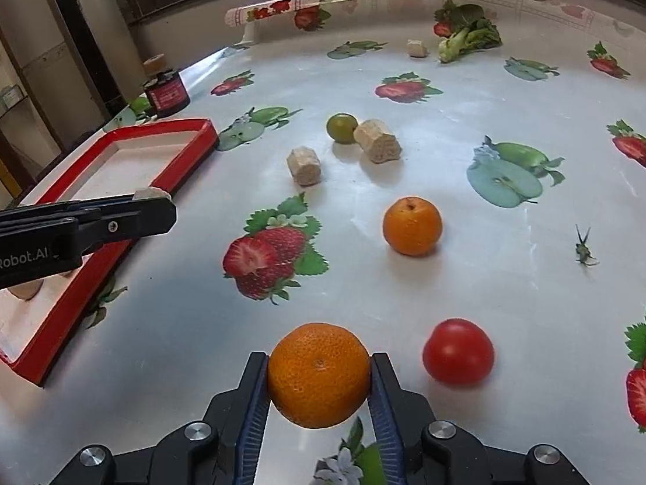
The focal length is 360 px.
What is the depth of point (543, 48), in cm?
39.2
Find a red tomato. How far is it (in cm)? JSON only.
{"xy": [457, 350], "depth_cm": 14.5}
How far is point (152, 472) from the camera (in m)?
0.060
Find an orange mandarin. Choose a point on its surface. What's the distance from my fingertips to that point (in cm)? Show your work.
Where the fingertips would meet: pixel (319, 369), depth ≈ 12.9 cm
Orange mandarin: pixel (319, 375), depth ≈ 10.3 cm
Ahead = object depth − fingertip depth = 10.3 − 12.9 = -2.6 cm
Right of the fingertips ≈ 0.0 cm
Down from the fingertips ≈ -0.5 cm
Total distance = √(ahead² + right² + down²) = √((-2.6)² + 0.0² + (-0.5)²) = 2.6 cm
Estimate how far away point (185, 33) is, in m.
1.547
